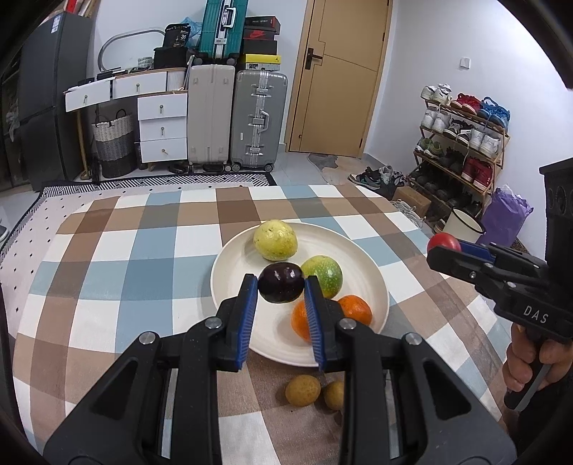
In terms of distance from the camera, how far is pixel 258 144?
165.8cm

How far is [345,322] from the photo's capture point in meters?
0.076

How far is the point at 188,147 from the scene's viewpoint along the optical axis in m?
1.542

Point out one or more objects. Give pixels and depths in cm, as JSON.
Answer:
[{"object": "yellow-green fruit", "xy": [275, 240], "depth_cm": 28.2}, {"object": "cream plate", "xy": [233, 272], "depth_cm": 28.2}, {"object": "checked tablecloth", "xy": [118, 258], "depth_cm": 26.8}, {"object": "green mottled fruit", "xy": [324, 274], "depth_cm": 23.8}, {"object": "dark purple plum", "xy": [281, 283], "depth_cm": 13.0}]

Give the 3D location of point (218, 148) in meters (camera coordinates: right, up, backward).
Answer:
(-0.490, 0.598, -1.615)

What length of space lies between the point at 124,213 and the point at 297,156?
2.250 metres

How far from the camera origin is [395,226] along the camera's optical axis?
45.5cm

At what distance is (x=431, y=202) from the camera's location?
1.469 meters

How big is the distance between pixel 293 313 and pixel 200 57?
69.48 inches

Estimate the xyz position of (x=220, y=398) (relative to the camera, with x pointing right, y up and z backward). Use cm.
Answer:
(-5.8, -16.7, -15.6)

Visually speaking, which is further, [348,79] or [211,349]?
[348,79]

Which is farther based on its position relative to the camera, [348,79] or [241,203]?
[348,79]

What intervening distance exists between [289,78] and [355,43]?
3.386ft

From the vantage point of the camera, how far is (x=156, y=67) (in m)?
1.149

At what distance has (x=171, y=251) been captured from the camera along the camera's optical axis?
11.90 inches

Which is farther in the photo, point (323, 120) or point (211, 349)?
point (323, 120)

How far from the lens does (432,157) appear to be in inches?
56.53

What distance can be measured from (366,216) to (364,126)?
274.8 cm
